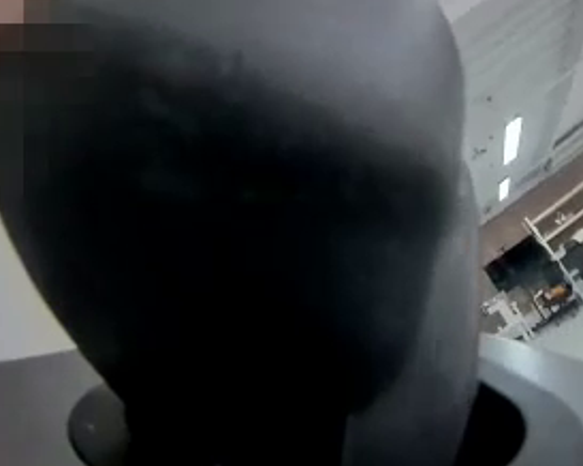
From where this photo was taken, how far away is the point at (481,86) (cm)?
Roughly 250.6 cm.

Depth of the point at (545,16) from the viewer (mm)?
Roughly 1882 mm.

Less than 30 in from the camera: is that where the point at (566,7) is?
No.

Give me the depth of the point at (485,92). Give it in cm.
Roughly 261.6 cm.

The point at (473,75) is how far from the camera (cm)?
Roughly 232.9 cm.

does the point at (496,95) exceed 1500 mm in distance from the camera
Yes.

